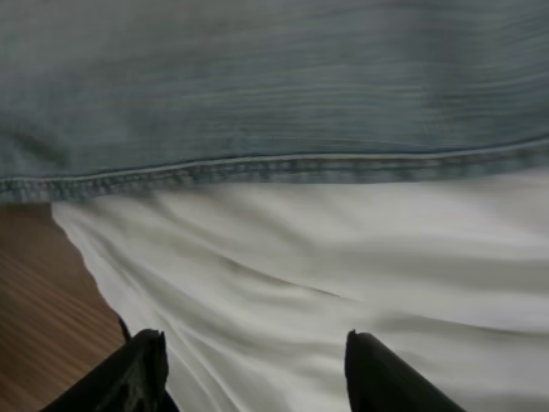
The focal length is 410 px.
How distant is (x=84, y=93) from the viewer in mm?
197

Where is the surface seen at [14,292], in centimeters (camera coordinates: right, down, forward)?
(-16.4, 5.5, 24.9)

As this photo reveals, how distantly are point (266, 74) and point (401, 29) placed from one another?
5.2 cm

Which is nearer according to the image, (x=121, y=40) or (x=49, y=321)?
(x=121, y=40)

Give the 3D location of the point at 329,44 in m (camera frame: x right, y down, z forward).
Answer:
(0.020, -0.060, 0.153)

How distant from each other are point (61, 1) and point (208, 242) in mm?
137

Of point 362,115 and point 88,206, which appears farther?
point 88,206

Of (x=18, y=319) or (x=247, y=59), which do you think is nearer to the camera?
(x=247, y=59)

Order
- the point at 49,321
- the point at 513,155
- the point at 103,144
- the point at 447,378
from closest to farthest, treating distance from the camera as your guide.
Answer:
1. the point at 513,155
2. the point at 447,378
3. the point at 103,144
4. the point at 49,321

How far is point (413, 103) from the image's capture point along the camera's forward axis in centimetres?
14.7

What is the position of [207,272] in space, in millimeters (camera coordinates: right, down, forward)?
(-32, 32, 194)

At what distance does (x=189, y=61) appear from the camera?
0.569 feet

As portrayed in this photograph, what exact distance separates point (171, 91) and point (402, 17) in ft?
0.323

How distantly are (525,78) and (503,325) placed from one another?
0.087 metres

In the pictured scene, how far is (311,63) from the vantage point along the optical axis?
156 millimetres

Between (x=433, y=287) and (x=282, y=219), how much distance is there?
2.54 inches

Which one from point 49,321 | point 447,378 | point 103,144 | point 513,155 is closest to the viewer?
point 513,155

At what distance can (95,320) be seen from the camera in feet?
0.748

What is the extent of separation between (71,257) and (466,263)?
0.649 feet

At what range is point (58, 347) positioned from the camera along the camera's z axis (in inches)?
9.62

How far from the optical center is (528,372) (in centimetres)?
15.4

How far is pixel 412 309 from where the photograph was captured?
163 millimetres

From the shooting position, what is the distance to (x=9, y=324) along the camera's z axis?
10.11 inches
